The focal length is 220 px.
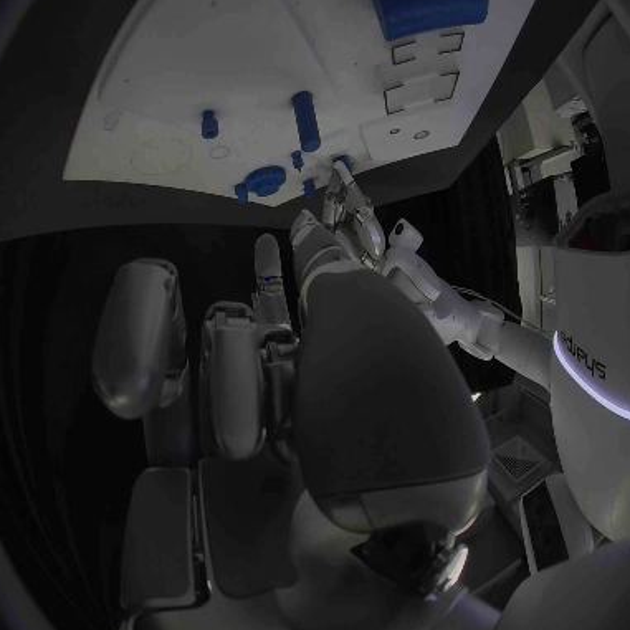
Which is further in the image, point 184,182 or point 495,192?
point 495,192

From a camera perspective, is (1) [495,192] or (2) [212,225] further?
(1) [495,192]

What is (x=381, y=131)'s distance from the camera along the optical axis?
0.770ft

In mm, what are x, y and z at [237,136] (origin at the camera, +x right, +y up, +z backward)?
(-79, 145, -189)

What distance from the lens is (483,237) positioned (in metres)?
1.128

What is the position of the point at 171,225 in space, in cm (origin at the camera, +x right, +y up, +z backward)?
(-27.7, 13.6, -36.2)

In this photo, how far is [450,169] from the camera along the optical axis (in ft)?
1.465

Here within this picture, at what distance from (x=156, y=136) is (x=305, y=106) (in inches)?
5.21

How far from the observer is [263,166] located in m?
0.274

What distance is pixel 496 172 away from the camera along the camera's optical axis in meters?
1.044

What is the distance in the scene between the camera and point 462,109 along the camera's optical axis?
7.68 inches

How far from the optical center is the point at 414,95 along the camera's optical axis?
0.490 feet

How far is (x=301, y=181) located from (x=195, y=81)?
0.285m

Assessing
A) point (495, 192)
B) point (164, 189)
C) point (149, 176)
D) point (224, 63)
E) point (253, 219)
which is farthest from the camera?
point (495, 192)

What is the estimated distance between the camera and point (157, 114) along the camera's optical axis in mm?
106

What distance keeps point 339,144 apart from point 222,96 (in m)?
0.177

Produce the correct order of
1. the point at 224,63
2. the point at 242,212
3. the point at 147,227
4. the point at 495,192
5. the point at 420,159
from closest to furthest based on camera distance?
the point at 224,63, the point at 147,227, the point at 420,159, the point at 242,212, the point at 495,192

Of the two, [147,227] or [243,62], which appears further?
[147,227]

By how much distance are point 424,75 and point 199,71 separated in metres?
0.168

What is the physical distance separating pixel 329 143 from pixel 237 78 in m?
0.164

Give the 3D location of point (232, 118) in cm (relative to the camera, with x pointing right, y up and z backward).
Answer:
(-6.6, 12.6, -14.4)

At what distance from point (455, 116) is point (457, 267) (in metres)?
1.203

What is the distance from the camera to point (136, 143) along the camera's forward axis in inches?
5.29
